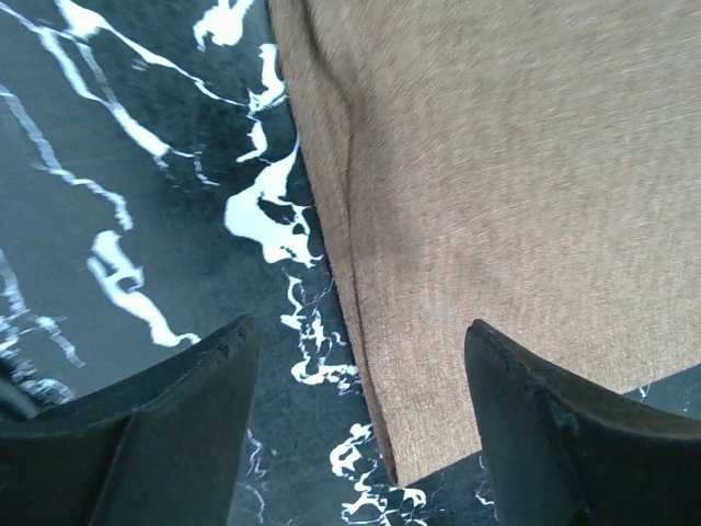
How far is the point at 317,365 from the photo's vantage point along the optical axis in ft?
0.68

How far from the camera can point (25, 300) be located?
156mm

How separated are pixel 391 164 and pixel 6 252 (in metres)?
0.12

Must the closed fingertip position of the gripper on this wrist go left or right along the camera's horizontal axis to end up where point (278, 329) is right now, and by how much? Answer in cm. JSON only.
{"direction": "left", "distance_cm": 3.2}

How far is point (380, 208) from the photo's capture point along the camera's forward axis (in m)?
0.17

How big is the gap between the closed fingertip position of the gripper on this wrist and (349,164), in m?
0.05

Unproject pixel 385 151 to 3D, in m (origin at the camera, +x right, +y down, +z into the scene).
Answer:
(0.012, -0.037, 0.159)

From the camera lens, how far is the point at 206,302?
17.4cm

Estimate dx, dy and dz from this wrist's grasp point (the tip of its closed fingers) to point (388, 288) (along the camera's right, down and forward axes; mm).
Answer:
(12, -9, 43)

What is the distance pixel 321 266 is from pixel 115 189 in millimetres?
73

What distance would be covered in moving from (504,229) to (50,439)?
0.561 feet

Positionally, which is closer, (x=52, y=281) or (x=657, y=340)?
(x=52, y=281)

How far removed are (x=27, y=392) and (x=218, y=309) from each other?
76 millimetres

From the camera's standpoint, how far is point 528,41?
0.491 ft

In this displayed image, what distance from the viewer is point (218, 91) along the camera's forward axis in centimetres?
13.6

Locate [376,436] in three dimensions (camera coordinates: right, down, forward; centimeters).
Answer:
(1.4, 9.1, 24.7)

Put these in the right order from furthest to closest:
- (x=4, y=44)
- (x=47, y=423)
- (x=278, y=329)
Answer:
1. (x=278, y=329)
2. (x=4, y=44)
3. (x=47, y=423)

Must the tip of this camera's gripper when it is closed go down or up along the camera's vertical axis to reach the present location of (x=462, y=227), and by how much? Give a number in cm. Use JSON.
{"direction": "up", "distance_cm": 3.3}

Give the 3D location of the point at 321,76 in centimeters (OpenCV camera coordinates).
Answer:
(-0.8, -5.5, 14.0)

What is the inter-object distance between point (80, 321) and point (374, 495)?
0.20 metres

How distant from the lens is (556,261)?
208 mm

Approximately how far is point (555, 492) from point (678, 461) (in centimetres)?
3.5

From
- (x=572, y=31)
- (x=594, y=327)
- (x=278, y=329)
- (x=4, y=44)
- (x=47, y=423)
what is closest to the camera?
(x=47, y=423)

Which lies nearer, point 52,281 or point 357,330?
point 52,281

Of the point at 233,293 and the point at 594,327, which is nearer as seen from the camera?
the point at 233,293

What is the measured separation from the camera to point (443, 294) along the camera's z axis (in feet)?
0.66

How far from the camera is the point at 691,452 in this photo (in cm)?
4.4
